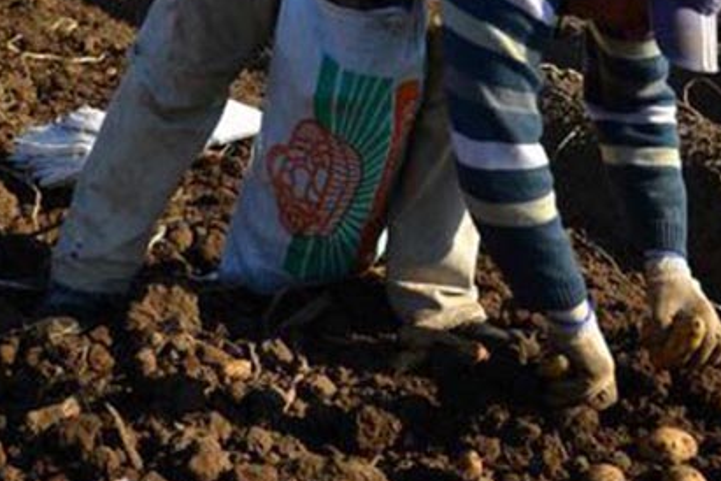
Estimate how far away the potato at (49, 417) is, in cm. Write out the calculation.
Edges: (24, 425), (80, 404)
True size ≈ 10.9 cm
Apparent size = √((80 − 24)² + (425 − 404)²) = 60 px
Focal length ≈ 1330 px
Distance from the camera = focal length × true size ÷ apparent size = 1330 × 10.9 ÷ 60 = 241.6 cm
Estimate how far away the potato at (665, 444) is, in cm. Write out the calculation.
Edges: (640, 441), (699, 448)
True size ≈ 10.5 cm
Apparent size = √((699 − 640)² + (448 − 441)²) = 59 px
Distance from the camera = focal length × true size ÷ apparent size = 1330 × 10.5 ÷ 59 = 236.7 cm
